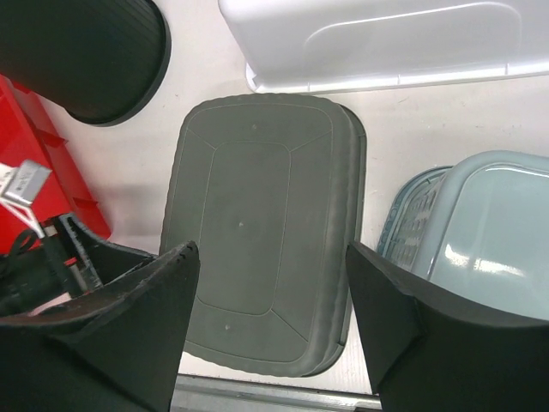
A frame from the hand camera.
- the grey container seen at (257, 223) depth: 38 cm
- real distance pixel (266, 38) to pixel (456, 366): 37 cm
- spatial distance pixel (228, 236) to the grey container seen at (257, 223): 4 cm
